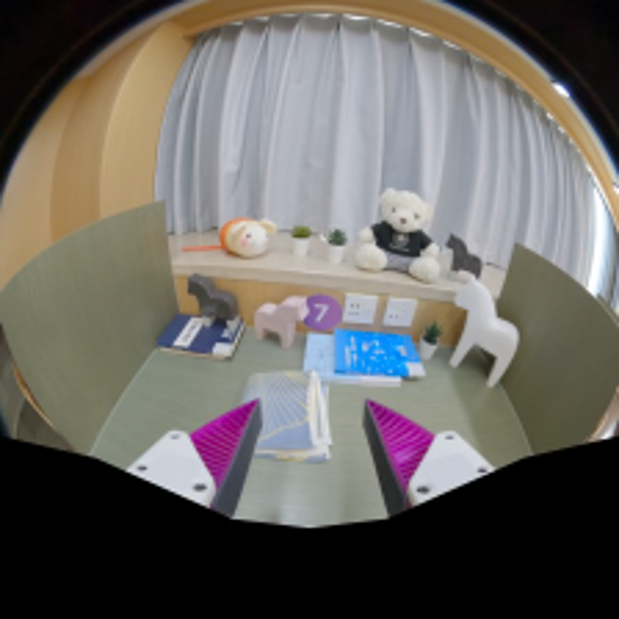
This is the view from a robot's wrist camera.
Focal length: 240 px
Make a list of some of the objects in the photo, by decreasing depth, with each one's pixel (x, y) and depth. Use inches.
- small potted plant: [299, 236]; 28.7 in
- purple round number sign: [324, 313]; 26.8 in
- small potted plant: [338, 239]; 26.6 in
- white wall socket: [357, 308]; 26.0 in
- white wall socket: [399, 310]; 25.8 in
- small potted plant: [429, 338]; 25.4 in
- orange and white plush toy: [244, 239]; 25.2 in
- white teddy bear: [399, 241]; 25.0 in
- dark grey horse figurine: [462, 261]; 24.9 in
- blue book: [186, 332]; 24.8 in
- blue book: [355, 352]; 24.5 in
- pink horse figurine: [280, 319]; 24.2 in
- dark grey horse figurine: [214, 302]; 24.0 in
- white horse figurine: [484, 327]; 20.2 in
- grey patterned book: [297, 424]; 17.1 in

